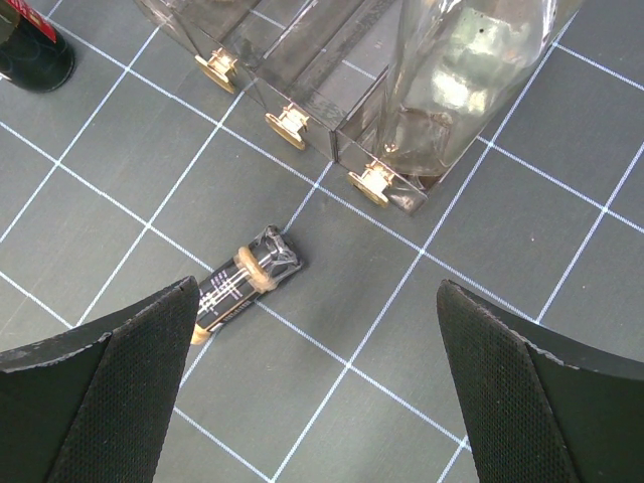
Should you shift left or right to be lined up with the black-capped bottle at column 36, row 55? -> left
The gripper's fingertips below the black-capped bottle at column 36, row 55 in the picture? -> yes
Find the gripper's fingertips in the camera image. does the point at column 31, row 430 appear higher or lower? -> lower
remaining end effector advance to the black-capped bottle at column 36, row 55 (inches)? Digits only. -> 10.0
